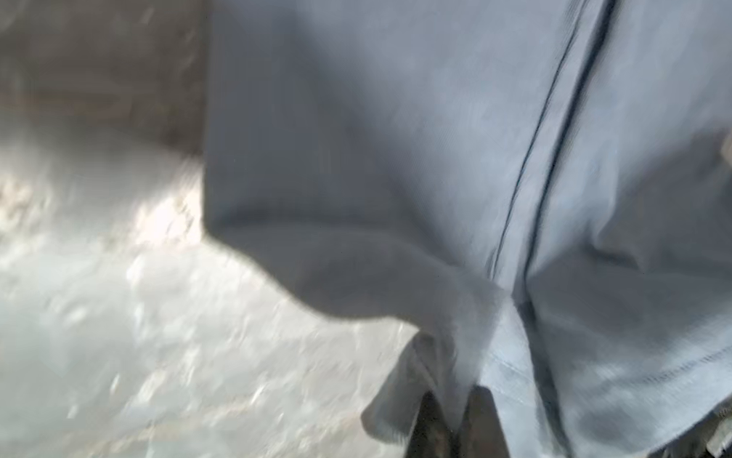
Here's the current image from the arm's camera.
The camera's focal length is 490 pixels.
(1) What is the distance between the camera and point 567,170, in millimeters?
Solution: Approx. 167 mm
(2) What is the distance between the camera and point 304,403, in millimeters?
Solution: Approx. 187 mm
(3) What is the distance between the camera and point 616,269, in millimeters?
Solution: Approx. 184 mm
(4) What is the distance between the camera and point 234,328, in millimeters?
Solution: Approx. 163 mm
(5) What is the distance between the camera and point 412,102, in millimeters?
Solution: Approx. 138 mm
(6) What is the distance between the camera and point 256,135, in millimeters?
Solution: Approx. 132 mm
